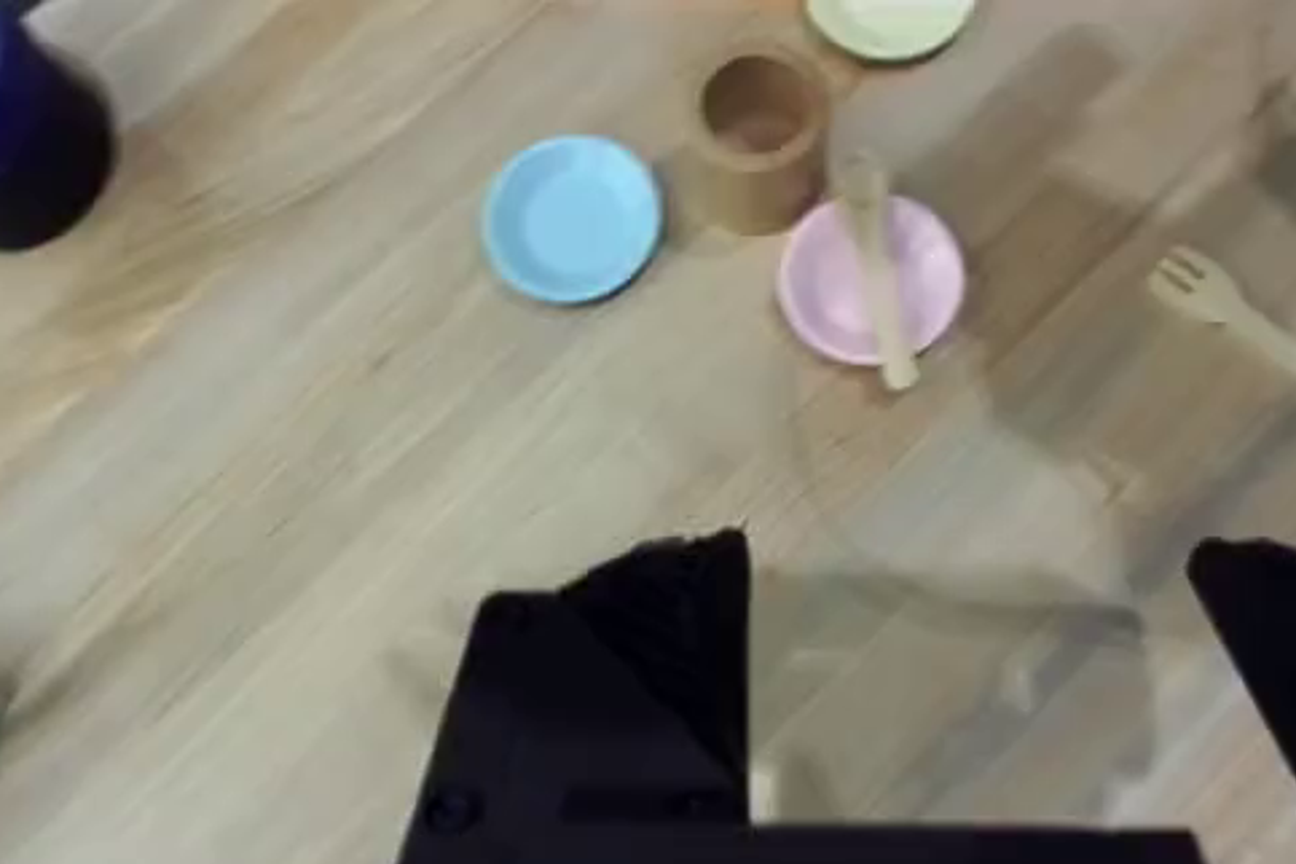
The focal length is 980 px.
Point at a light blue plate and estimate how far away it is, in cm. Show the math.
Location: (572, 202)
Endpoints: (484, 220), (661, 220)
Size in the image = 661 - 484 = 177 px
Actual size: about 8.0 cm
Depth = focal length * actual size / size in the image = 980 * 8.0 / 177 = 44.3 cm
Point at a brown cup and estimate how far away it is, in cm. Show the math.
Location: (763, 103)
Endpoints: (692, 136), (826, 142)
Size in the image = sqrt((826 - 692)^2 + (142 - 136)^2) = 134 px
Actual size: about 5.3 cm
Depth = focal length * actual size / size in the image = 980 * 5.3 / 134 = 38.8 cm
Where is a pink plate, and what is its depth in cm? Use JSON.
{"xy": [822, 266], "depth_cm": 43.2}
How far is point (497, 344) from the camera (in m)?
0.437
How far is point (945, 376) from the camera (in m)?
0.426
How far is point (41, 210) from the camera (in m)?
0.439
